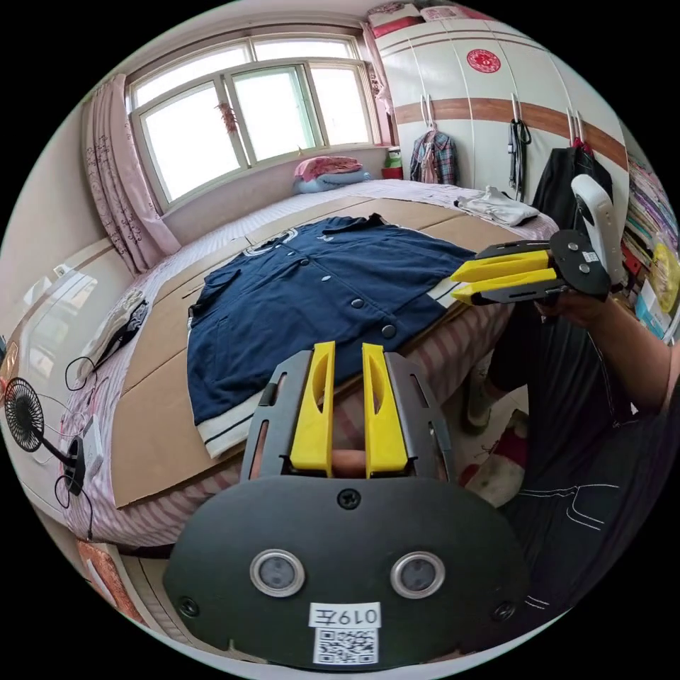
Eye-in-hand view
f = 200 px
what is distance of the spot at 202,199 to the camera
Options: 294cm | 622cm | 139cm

139cm

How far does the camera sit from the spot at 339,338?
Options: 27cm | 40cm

27cm

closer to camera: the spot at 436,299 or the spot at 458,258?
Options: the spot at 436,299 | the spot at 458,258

the spot at 436,299

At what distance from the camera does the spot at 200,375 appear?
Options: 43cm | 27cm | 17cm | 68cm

27cm

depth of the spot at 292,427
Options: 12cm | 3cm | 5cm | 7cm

7cm

